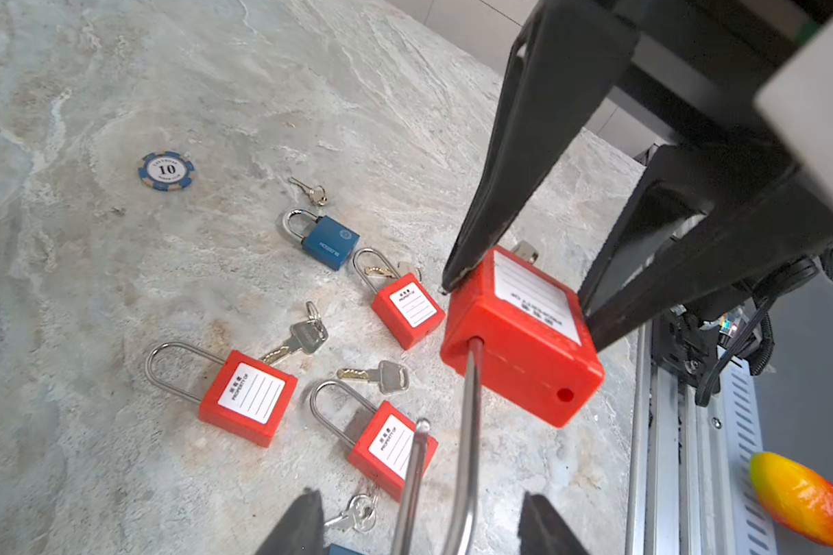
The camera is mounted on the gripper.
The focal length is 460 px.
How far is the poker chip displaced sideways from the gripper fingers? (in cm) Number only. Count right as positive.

-20.2

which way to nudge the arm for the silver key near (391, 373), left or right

left

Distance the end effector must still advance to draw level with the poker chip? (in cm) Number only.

30.4

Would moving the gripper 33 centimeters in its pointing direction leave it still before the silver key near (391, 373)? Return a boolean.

false

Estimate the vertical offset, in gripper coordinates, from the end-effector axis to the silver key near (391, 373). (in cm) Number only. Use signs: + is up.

-13.9

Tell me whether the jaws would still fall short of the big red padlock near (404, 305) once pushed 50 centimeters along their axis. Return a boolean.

false

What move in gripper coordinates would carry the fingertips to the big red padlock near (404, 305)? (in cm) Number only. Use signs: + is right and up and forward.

-0.9, -10.7, 24.1

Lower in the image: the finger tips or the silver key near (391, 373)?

the finger tips

